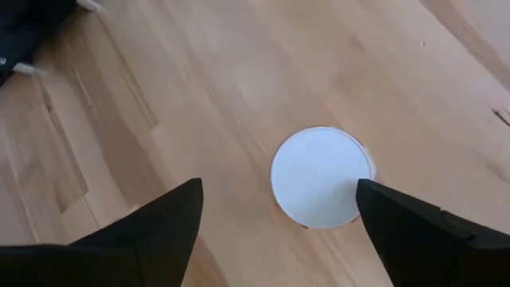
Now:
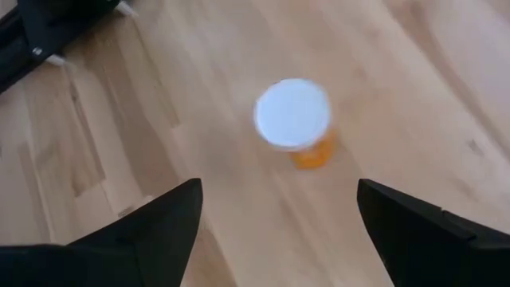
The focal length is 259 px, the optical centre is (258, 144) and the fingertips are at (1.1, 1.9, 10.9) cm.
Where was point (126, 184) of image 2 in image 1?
[110, 196]
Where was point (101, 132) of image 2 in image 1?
[80, 142]
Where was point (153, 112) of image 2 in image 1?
[130, 115]
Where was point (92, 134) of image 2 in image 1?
[70, 144]
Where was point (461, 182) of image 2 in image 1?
[488, 159]
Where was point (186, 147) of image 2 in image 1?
[168, 150]
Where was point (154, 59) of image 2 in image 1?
[126, 56]
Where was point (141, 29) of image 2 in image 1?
[109, 24]
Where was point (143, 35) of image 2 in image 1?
[112, 31]
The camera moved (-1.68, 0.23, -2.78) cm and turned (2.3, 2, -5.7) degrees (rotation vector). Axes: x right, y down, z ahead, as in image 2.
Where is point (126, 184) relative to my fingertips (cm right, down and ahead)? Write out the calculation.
Match in image 1: (110, 196)
Lens distortion: small
Without the rotation = (110, 196) rotated by (-2.3, -2, 5.7) degrees = (91, 192)
Disparity in x = 91 - 126 = -35 px
Pixels from centre = 91 - 258 = -167 px
Depth = (focal length × move right - pixels from centre × move ahead) / disparity = (259 × (-1.68) - (-167) × (-2.78)) / (-35) = (-435.12 - 464.26) / (-35) = -899.38 / (-35) = 25.7 cm
Right of the camera = (x - centre x) × depth / focal length = (126 - 258) × 25.7 / 259 = -13.1 cm
Down from the camera = (y - centre y) × depth / focal length = (184 - 144) × 25.7 / 259 = 4.0 cm
Offset = (right, down, depth) - fingertips = (-13.1, 4.0, 25.7) - (1.1, 1.9, 10.9) = (-14.2, 2.1, 14.8) cm
If I closed now, would that point be between the fingertips? no
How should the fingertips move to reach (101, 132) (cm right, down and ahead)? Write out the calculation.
Match in image 1: (80, 142)
Lens distortion: small
Without the rotation = (80, 142) rotated by (-2.3, -2, 5.7) degrees = (67, 134)
Disparity in x = 67 - 101 = -34 px
Pixels from centre = 67 - 258 = -191 px
Depth = (focal length × move right - pixels from centre × move ahead) / disparity = (259 × (-1.68) - (-191) × (-2.78)) / (-34) = (-435.12 - 530.98) / (-34) = -966.1 / (-34) = 28.4 cm
Right of the camera ≈ -17.4 cm
Down from the camera ≈ -1.3 cm
Offset = (right, down, depth) - fingertips = (-17.4, -1.3, 28.4) - (1.1, 1.9, 10.9) = (-18.5, -3.2, 17.5) cm
If I closed now, would that point be between the fingertips? no
